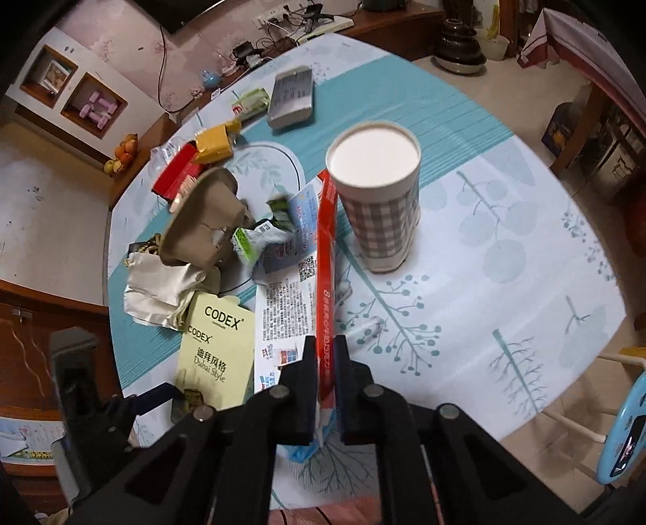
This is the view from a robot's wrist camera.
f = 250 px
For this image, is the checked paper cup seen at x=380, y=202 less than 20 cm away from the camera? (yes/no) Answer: yes
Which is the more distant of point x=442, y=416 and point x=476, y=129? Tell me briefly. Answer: Point x=476, y=129, by depth.
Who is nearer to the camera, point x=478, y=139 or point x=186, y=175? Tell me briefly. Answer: Point x=478, y=139 is closer.
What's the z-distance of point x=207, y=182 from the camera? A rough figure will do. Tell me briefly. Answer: Approximately 17 cm.
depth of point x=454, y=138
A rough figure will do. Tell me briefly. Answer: Estimated at 19 cm.
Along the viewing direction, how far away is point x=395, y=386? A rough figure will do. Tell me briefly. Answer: 17 cm, roughly.
